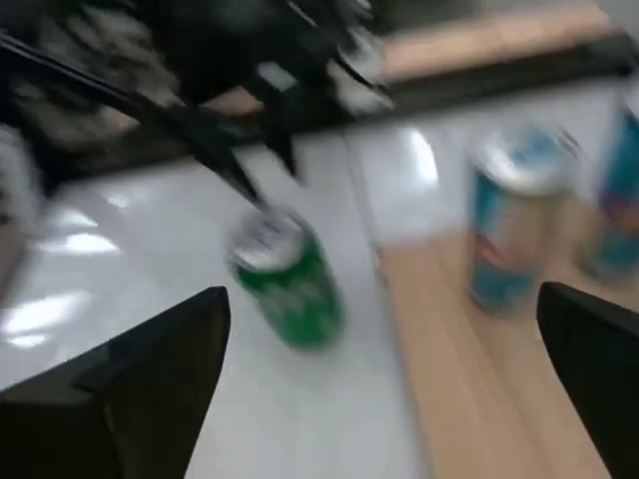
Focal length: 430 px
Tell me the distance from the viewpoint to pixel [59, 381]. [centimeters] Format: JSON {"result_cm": 6.5}
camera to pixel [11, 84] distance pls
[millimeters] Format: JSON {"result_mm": 530}
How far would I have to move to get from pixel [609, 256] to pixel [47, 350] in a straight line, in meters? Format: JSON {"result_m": 0.505}
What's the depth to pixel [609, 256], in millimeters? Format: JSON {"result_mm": 275}
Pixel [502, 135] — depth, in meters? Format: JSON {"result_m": 0.225}
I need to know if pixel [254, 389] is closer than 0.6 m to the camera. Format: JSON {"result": true}
